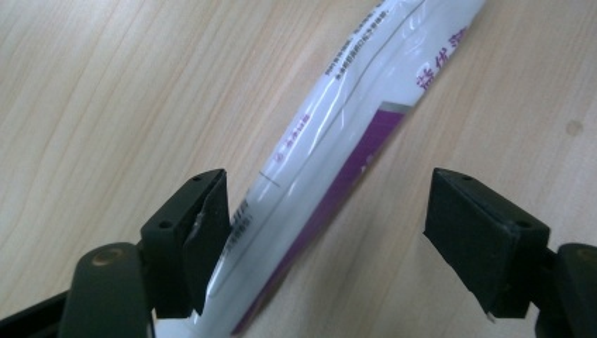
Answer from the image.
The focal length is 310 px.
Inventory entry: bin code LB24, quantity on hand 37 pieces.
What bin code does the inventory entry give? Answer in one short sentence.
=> The bin code is LB24.
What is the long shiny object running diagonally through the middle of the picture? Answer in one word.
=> Packet
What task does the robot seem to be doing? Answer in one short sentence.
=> It seems to be reaching down to pick up a long plastic-wrapped item.
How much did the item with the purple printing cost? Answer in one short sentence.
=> I can't tell its price from the photo.
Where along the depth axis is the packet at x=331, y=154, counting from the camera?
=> 5.0 in.
